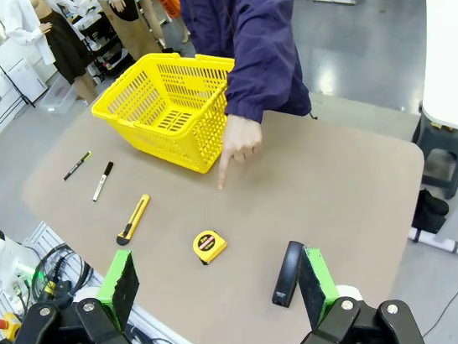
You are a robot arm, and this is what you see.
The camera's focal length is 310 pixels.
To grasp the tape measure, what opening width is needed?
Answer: Roughly 5.9 cm
